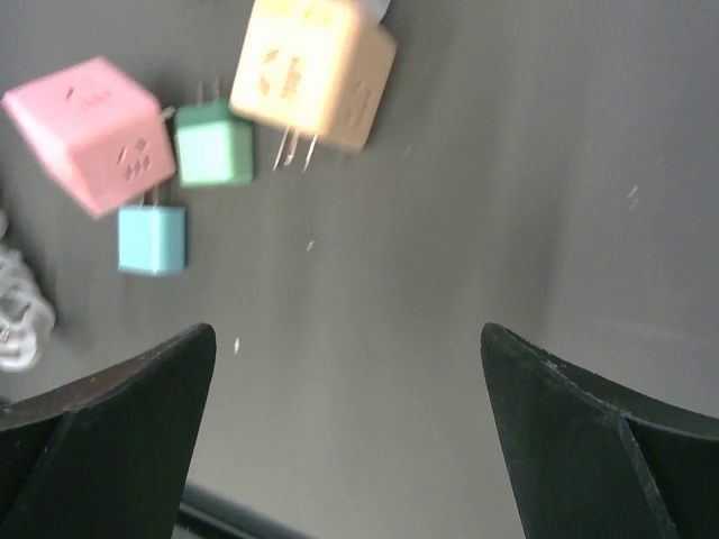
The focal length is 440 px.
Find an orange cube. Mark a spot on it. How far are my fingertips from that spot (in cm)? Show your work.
Where the fingertips would meet: pixel (348, 333), depth ≈ 14.9 cm
Orange cube: pixel (312, 70), depth ≈ 19.4 cm
Forward = object depth - fingertip depth = 19.4 - 14.9 = 4.5 cm
Right of the fingertips ≈ -1.7 cm
Down from the fingertips ≈ -11.0 cm
Distance = √(forward² + right² + down²) = √(4.5² + (-1.7)² + (-11.0)²) = 12.0 cm
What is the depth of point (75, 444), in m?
0.073
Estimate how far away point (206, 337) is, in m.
0.137
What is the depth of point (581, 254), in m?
0.209
